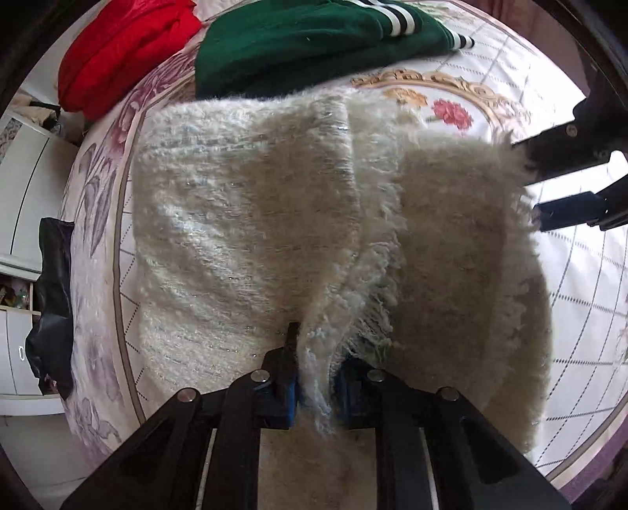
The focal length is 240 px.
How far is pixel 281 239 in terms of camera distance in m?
0.130

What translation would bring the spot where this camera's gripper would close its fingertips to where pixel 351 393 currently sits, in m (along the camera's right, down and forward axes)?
(0.014, 0.012, -0.052)

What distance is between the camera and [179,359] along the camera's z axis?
0.442ft

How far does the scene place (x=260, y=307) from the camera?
134 millimetres

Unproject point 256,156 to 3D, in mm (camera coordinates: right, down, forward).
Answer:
(-35, -65, 128)

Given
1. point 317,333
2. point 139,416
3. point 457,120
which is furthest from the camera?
point 139,416

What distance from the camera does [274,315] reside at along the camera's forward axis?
13.2 centimetres

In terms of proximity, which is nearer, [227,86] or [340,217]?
[340,217]

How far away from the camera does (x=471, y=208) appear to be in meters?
0.102

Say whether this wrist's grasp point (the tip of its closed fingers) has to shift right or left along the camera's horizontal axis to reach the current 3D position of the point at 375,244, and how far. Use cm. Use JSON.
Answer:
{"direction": "right", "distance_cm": 2.9}

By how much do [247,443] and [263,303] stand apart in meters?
0.088

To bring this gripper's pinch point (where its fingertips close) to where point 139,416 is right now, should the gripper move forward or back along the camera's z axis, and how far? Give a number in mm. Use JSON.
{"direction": "forward", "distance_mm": 96}

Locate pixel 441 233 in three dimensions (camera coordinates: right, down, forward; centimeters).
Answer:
(6.4, -1.7, 10.9)

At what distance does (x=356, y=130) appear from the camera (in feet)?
0.368

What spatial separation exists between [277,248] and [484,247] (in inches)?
4.41

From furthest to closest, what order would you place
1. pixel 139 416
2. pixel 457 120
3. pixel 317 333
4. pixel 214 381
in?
pixel 139 416, pixel 457 120, pixel 214 381, pixel 317 333

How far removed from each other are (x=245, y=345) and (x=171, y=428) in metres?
0.080

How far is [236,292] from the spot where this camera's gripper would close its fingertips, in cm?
5.0

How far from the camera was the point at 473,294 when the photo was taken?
106 millimetres

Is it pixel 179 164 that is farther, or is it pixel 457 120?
pixel 457 120

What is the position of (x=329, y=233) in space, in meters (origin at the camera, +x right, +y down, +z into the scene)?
(0.007, -0.017, 0.120)

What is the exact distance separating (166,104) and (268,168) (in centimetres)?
49.3

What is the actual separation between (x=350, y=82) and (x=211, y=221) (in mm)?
224

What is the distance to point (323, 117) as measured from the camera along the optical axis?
111mm

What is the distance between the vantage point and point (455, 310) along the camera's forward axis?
0.109 metres

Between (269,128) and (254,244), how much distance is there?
72 millimetres

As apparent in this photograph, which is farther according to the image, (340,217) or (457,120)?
(457,120)
